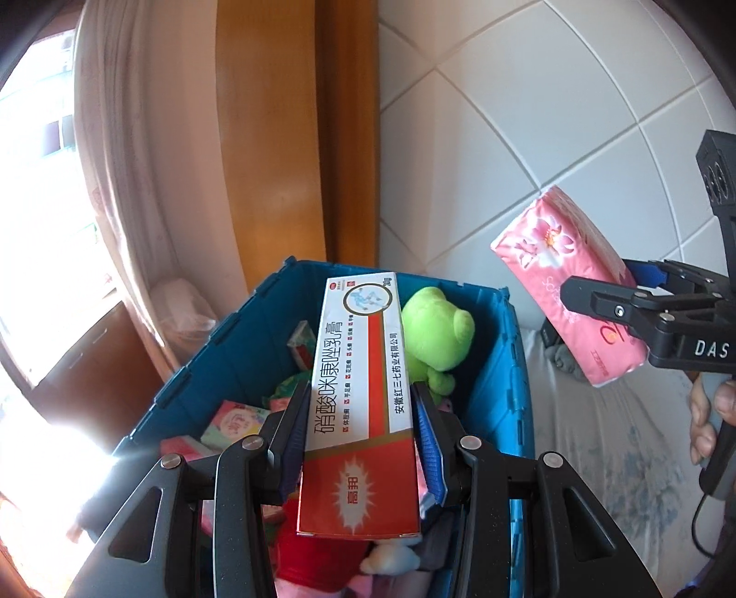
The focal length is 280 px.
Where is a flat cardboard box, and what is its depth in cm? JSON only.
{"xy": [364, 391], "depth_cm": 10.9}
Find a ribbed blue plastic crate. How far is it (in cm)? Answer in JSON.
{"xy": [499, 364], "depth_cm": 34.0}
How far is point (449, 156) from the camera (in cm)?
62.1
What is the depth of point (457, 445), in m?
0.08
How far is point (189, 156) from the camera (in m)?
0.82
